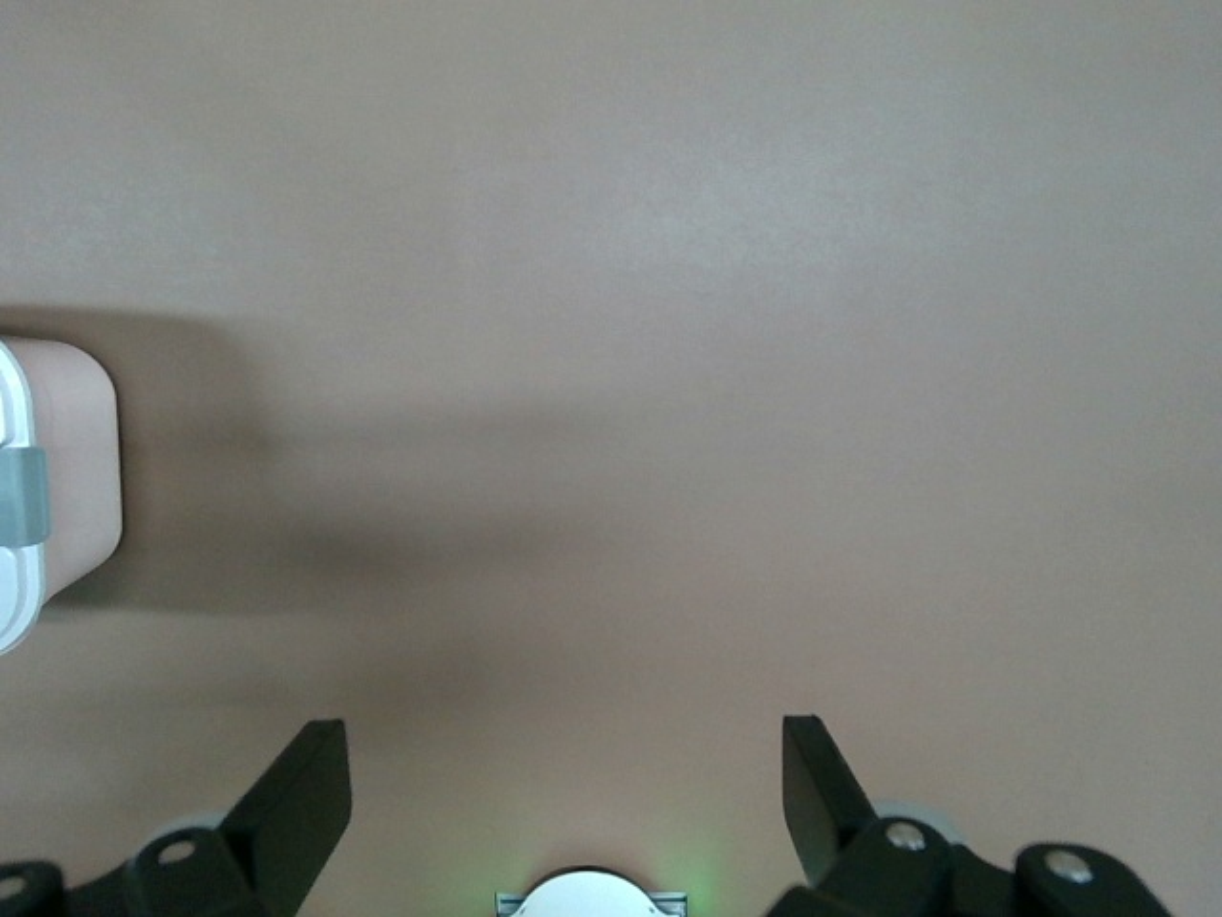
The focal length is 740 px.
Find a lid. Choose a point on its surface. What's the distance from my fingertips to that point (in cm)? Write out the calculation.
Where the fingertips would meet: at (566, 730), depth: about 16.4 cm
Lid: at (23, 463), depth: about 48.7 cm
Ahead = object depth - fingertip depth = 48.7 - 16.4 = 32.3 cm
Right of the fingertips: about -38.4 cm
Down from the fingertips: about -5.9 cm
Total distance = sqrt(ahead^2 + right^2 + down^2) = sqrt(32.3^2 + (-38.4)^2 + (-5.9)^2) = 50.5 cm
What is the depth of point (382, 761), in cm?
68.2
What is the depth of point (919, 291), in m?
0.589
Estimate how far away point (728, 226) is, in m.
0.581
